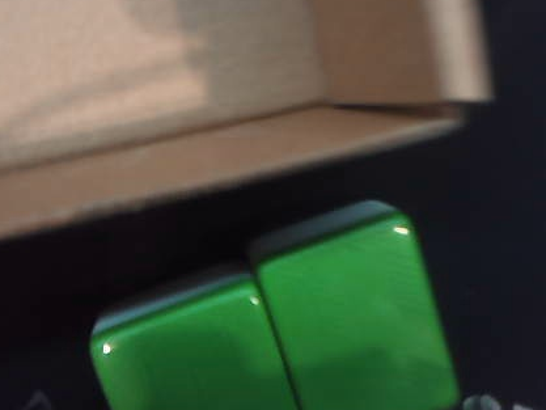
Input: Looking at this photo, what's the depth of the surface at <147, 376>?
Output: From where the picture was taken, the surface at <147, 376> is about 11 centimeters away.
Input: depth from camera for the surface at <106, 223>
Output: The estimated depth of the surface at <106, 223> from the camera is 13 centimeters.
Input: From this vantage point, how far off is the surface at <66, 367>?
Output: Looking through the camera, the surface at <66, 367> is about 13 centimeters away.
